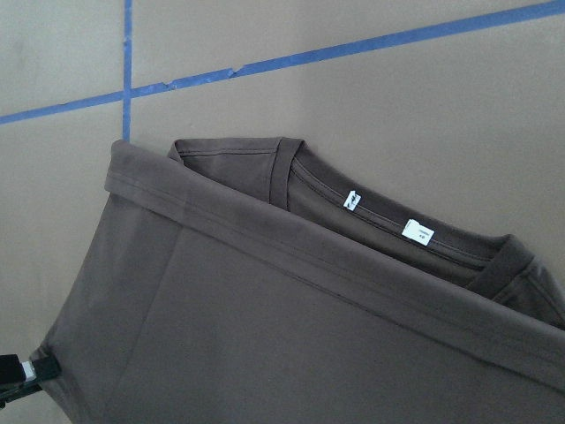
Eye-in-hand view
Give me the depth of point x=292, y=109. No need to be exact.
~343 mm
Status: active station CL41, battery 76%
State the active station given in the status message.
CL41
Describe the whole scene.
A dark grey shirt lies partly folded on a plain light grey-brown surface, with its neckline and two small white labels showing. Blue lines cross the surface behind it, and a black gripper tip holds the fabric at the lower left.
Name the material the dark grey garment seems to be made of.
Soft knit fabric, probably cotton
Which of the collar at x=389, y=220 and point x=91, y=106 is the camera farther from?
point x=91, y=106
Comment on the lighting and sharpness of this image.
The lighting is dim and fairly even, and the image is a little soft and grainy.
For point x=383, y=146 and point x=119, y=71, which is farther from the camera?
point x=119, y=71
